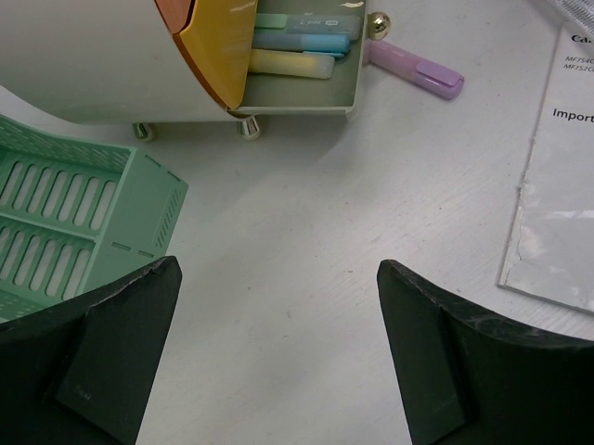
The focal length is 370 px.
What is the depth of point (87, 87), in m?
0.26
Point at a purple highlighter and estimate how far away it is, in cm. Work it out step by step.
Pixel: (413, 63)
Edges: (407, 81), (418, 57)
Span in pixels = √((418 - 407)² + (81 - 57)²) = 26 px
Actual span ≈ 2.4 cm
Distance from the camera = focal length · actual span / span in pixels = 370 · 2.4 / 26 = 34.2 cm
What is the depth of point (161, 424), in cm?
32.5
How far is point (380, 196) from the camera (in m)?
0.34
